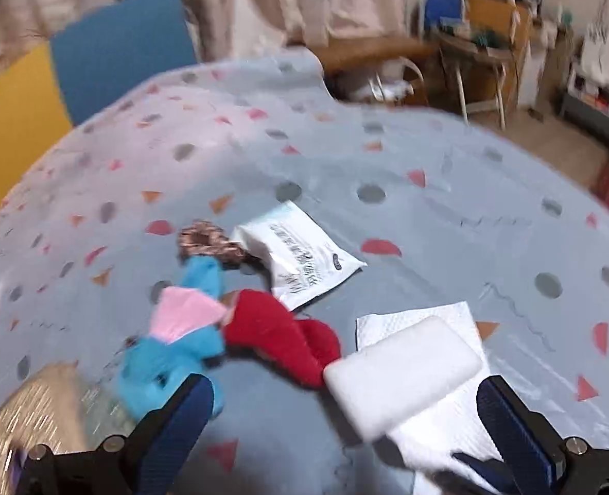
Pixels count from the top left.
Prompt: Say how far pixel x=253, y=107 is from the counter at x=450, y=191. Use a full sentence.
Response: Pixel x=253, y=107 and the counter at x=450, y=191 are 361 millimetres apart.

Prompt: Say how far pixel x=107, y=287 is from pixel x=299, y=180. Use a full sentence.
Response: Pixel x=107, y=287 and pixel x=299, y=180 are 258 millimetres apart.

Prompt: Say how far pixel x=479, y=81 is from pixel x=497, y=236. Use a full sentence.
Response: Pixel x=479, y=81 and pixel x=497, y=236 are 1723 millimetres apart.

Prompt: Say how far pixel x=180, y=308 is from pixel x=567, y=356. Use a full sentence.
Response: Pixel x=180, y=308 and pixel x=567, y=356 are 326 millimetres apart.

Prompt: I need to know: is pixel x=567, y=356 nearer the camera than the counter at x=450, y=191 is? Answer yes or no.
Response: yes

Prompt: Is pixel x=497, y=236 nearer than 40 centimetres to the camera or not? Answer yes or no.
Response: yes

